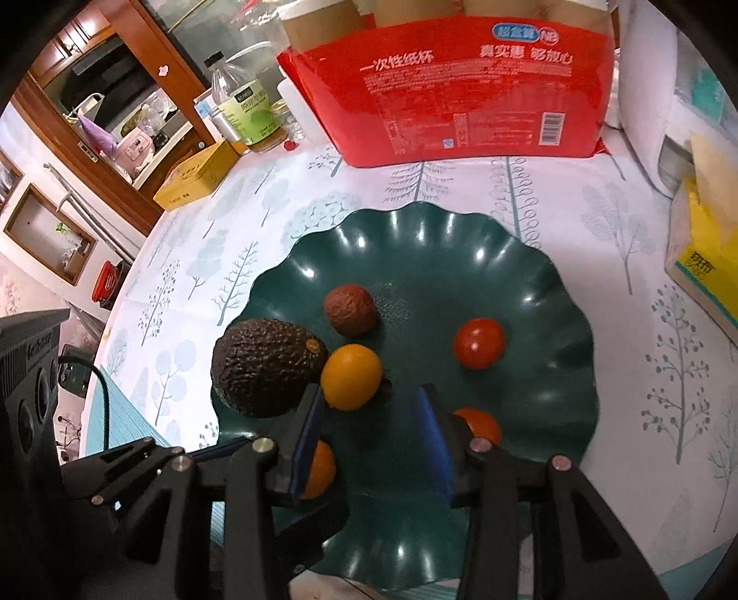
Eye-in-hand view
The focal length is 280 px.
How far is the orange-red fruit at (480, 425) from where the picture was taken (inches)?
4.6
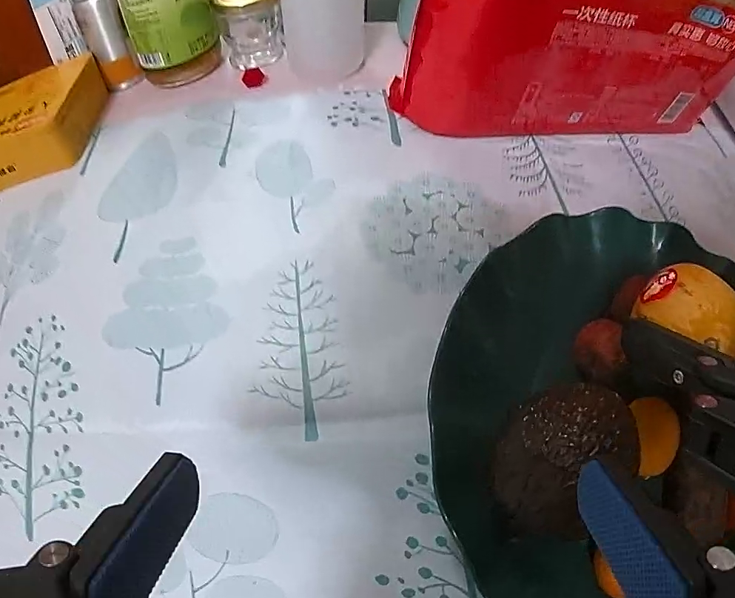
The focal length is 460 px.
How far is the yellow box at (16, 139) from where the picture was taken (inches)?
10.0
